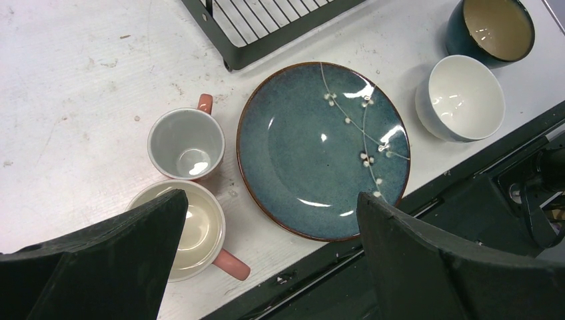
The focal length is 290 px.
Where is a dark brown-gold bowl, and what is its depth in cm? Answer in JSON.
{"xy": [490, 27], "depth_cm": 44.9}
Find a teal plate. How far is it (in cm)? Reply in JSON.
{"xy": [323, 150], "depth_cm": 35.1}
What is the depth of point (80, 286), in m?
0.071
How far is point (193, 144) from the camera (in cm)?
33.5
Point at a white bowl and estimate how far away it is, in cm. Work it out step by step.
Position in the image: (463, 97)
Endpoints: (429, 74), (494, 132)
Span in the image = sqrt((494 - 429)**2 + (132 - 74)**2) = 87 px
True span ~ 11.4 cm
Distance from the camera = focal length * true span / span in the image = 290 * 11.4 / 87 = 38.0 cm
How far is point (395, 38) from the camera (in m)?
0.449
